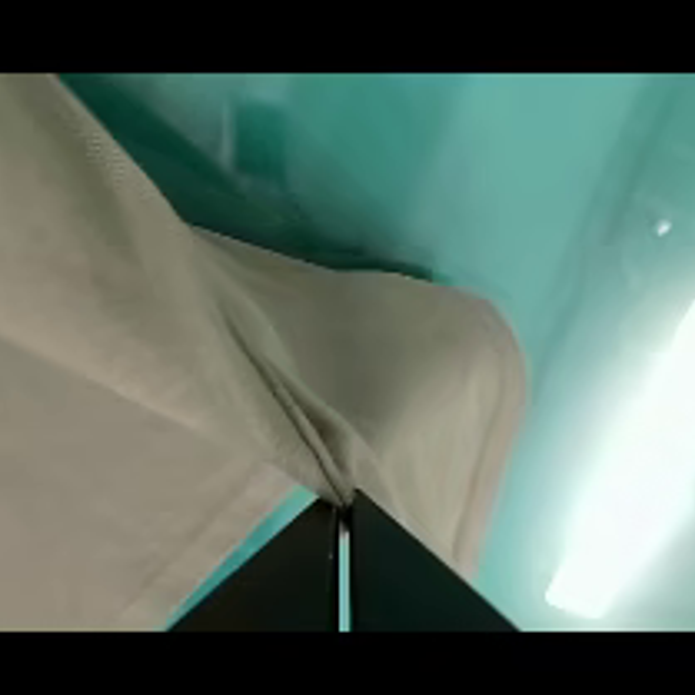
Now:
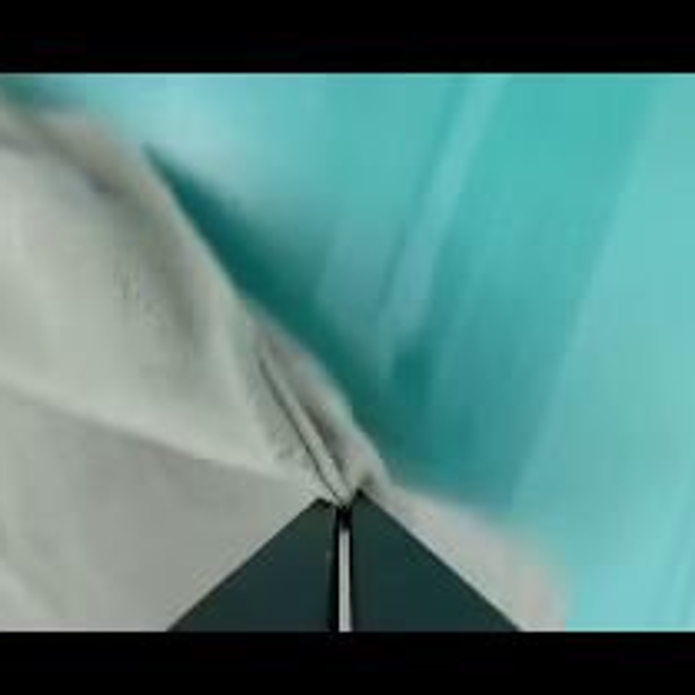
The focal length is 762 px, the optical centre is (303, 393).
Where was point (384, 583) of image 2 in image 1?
on the gripper
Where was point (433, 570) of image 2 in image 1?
on the gripper
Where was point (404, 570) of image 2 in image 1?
on the gripper
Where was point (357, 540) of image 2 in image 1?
on the gripper
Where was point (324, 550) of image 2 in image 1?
on the gripper
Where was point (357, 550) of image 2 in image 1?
on the gripper
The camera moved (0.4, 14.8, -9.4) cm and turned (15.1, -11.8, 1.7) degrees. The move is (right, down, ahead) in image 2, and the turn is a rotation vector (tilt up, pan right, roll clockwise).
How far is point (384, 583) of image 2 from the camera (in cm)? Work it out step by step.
Match in image 1: it moves with the camera, so can't triangulate
Depth by eye ~ 11.8 cm
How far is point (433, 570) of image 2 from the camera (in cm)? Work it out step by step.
Match in image 1: it moves with the camera, so can't triangulate
Depth by eye ~ 12.2 cm
